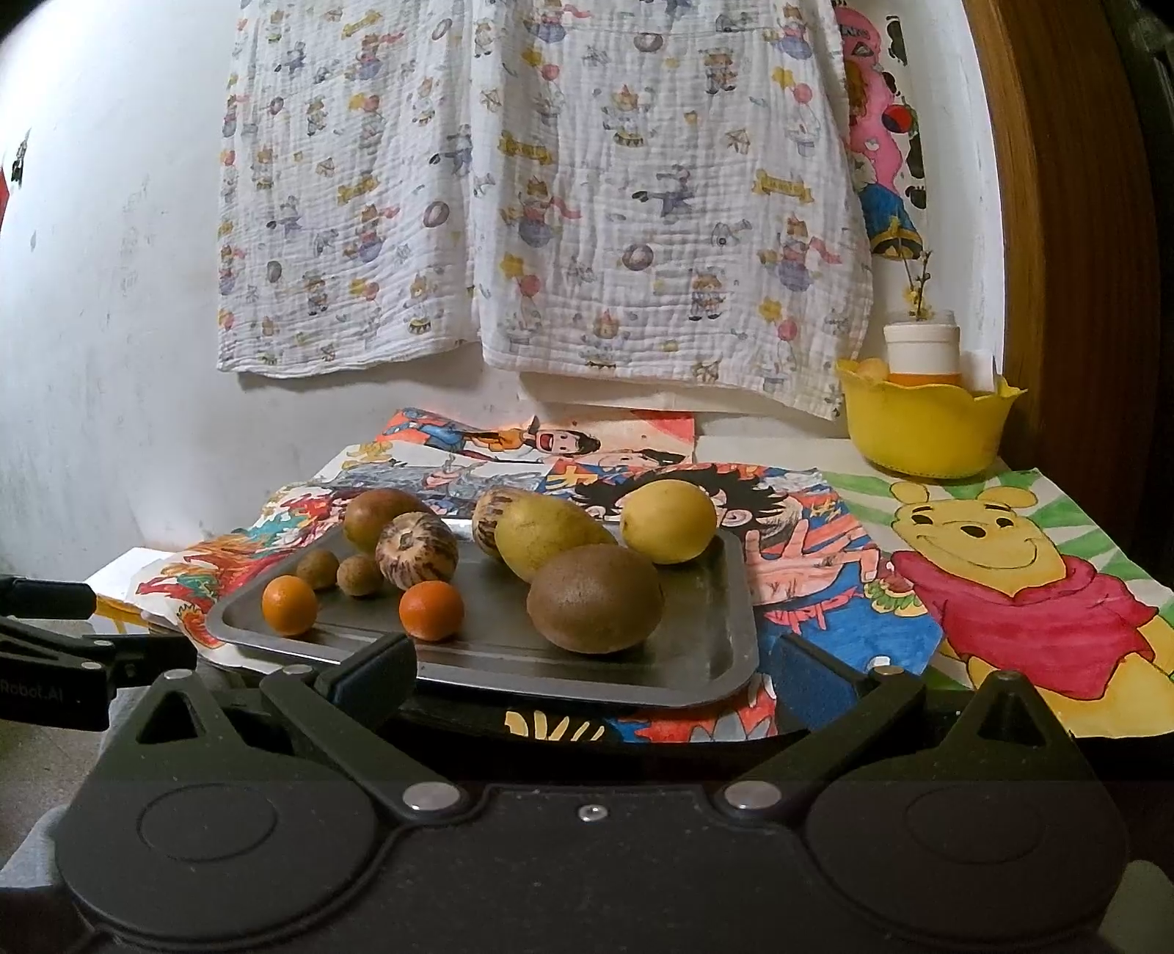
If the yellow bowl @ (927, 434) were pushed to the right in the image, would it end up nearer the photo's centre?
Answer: no
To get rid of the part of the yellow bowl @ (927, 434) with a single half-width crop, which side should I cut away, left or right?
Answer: right
